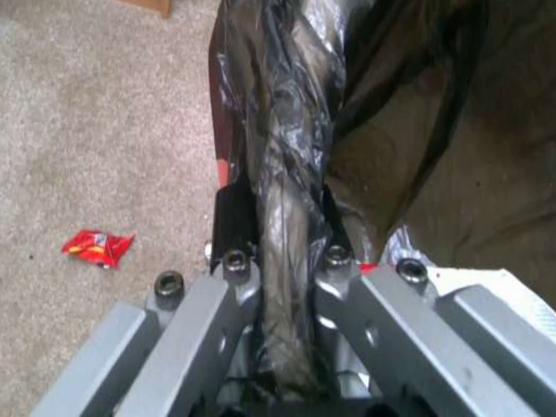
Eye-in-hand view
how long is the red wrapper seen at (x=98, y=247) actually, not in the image 7.6cm
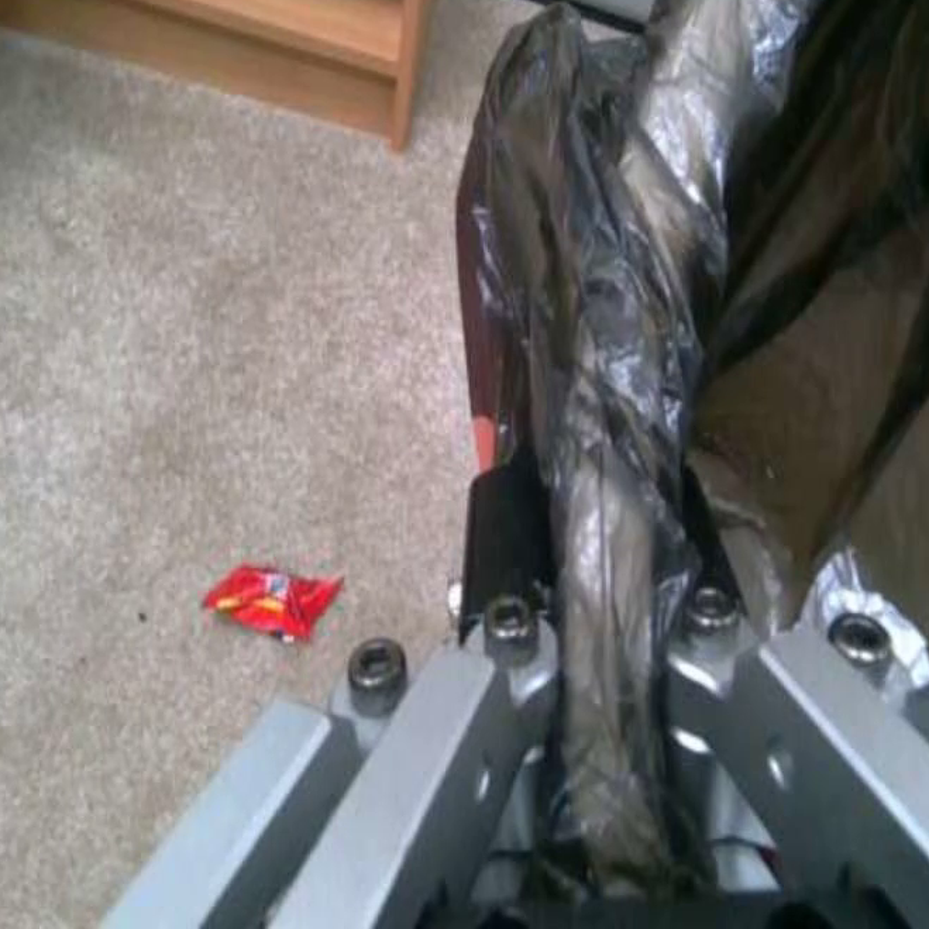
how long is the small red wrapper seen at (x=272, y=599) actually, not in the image 7.1cm
